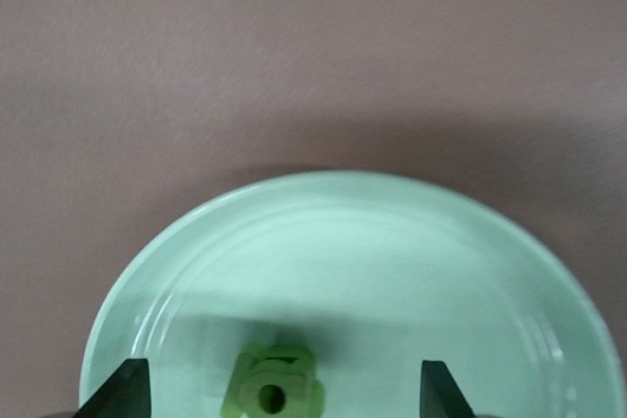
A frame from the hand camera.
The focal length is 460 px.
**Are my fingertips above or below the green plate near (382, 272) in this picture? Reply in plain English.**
The fingertips appear below the green plate near (382, 272) in the picture.

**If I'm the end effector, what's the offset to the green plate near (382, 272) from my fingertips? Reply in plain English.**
Looks like 37mm right, 37mm up and 17mm forward.

